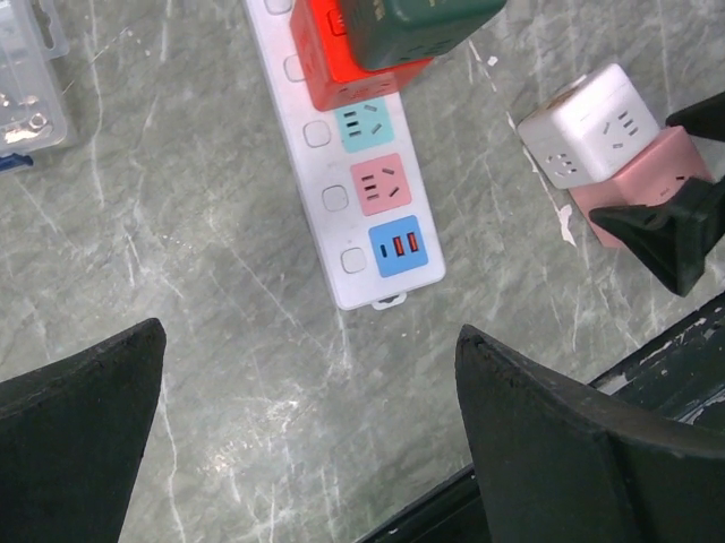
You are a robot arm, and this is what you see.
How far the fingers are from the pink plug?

28.1 centimeters

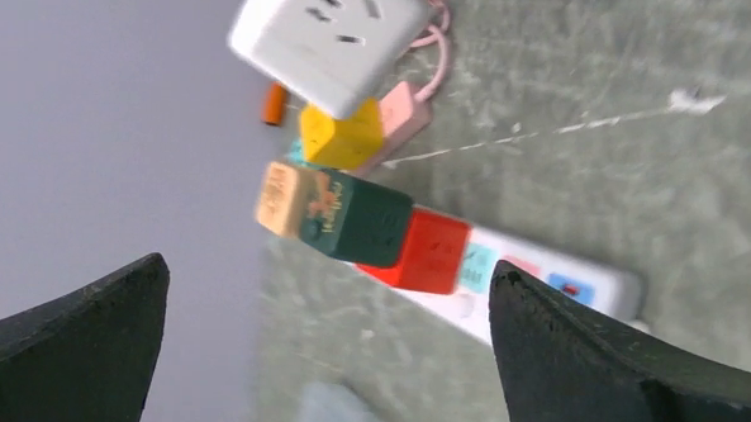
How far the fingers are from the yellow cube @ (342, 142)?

39.0 centimeters

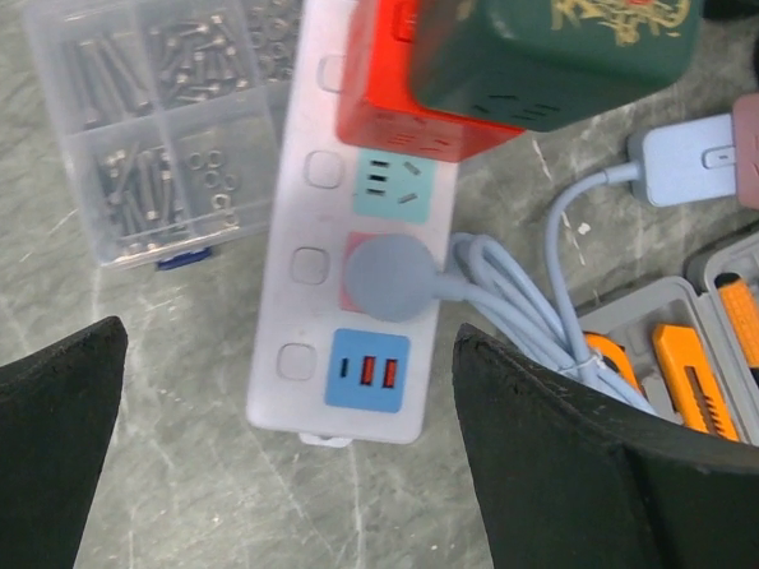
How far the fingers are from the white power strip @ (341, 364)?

9.5 centimeters

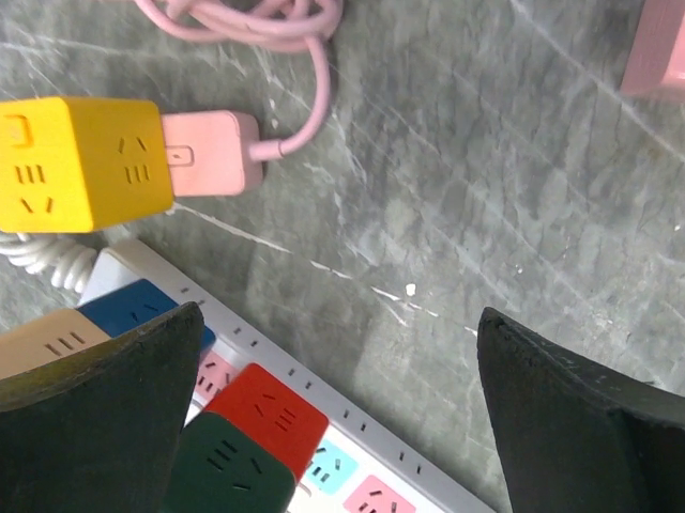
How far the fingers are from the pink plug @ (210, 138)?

14.4 centimeters

